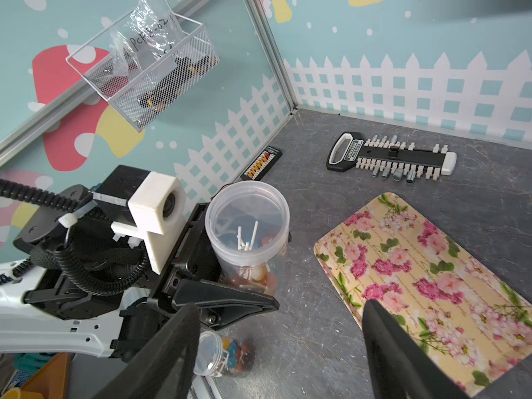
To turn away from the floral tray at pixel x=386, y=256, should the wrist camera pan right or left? left
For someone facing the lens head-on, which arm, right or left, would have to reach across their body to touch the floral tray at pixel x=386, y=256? right
